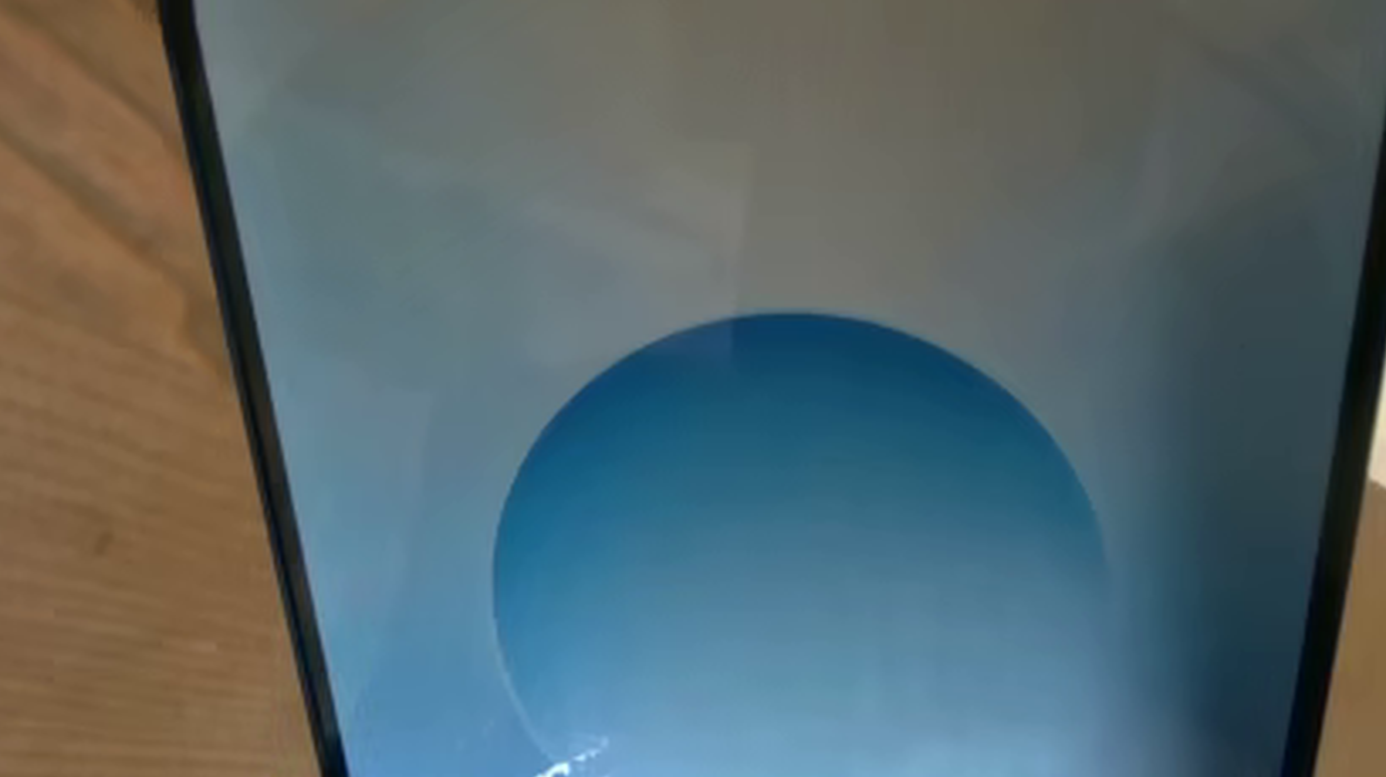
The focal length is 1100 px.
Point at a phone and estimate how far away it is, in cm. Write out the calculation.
Position in the image: (806, 255)
Edges: (272, 523), (1353, 523)
Size in the image = 1353 - 272 = 1081 px
Physical size ~ 7.4 cm
Depth = focal length * physical size / size in the image = 1100 * 7.4 / 1081 = 7.5 cm
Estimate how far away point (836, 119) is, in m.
0.07
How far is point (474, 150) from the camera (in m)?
0.07
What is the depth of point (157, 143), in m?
0.16
